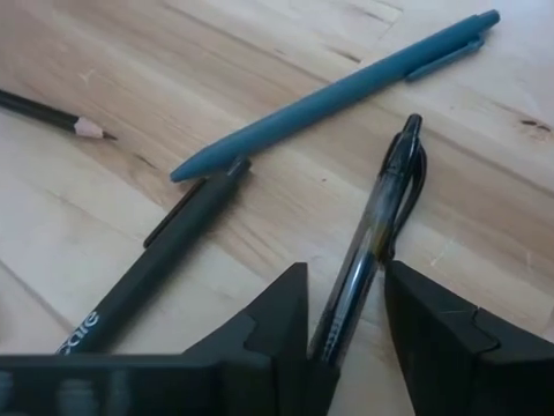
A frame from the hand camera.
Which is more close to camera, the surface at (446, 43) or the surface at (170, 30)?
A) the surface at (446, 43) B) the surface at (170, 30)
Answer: A
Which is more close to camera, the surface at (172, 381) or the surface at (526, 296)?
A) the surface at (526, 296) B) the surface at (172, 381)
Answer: B
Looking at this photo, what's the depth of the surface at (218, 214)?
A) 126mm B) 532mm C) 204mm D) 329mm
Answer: A
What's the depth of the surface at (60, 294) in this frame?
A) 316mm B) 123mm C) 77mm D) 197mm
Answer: B
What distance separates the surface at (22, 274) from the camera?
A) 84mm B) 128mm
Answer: B
